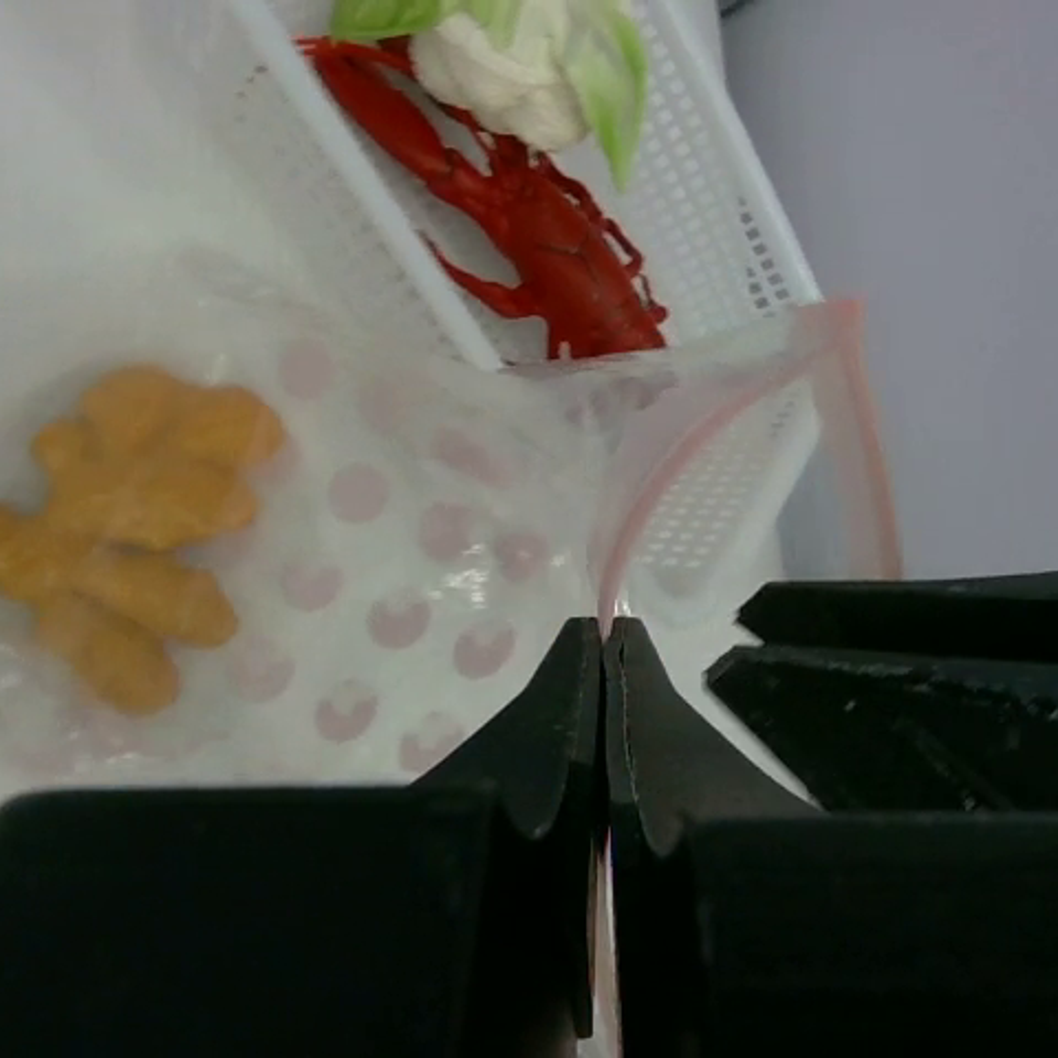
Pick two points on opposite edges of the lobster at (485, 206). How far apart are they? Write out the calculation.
Actual size ~ 21.4 cm
Endpoints: (309, 61), (656, 347)
Size in pixels = sqrt((656 - 309)**2 + (347 - 61)**2) = 450 px
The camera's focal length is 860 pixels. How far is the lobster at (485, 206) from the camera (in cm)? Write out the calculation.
Distance from the camera = focal length * actual size / size in pixels = 860 * 21.4 / 450 = 40.9 cm
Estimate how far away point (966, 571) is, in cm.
60.6
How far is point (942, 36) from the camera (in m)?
0.61
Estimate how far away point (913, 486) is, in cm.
63.2
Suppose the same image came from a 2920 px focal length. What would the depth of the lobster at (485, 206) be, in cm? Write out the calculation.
Distance from the camera = focal length * actual size / size in pixels = 2920 * 21.4 / 450 = 138.9 cm
